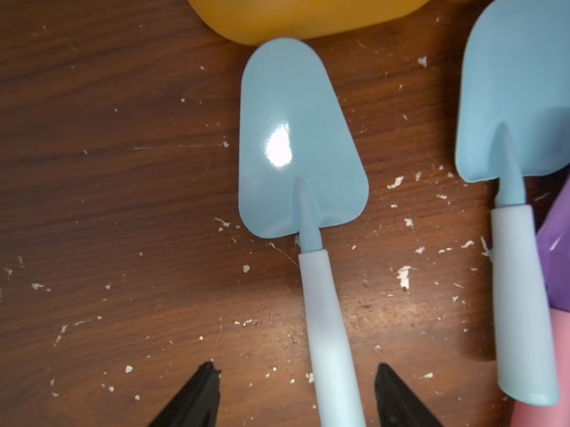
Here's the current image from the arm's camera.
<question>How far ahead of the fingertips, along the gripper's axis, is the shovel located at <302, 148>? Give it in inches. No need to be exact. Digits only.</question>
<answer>3</answer>
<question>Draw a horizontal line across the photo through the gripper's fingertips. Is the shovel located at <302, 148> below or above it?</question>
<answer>Above.</answer>
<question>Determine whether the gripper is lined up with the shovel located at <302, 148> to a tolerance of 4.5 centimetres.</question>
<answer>No.</answer>
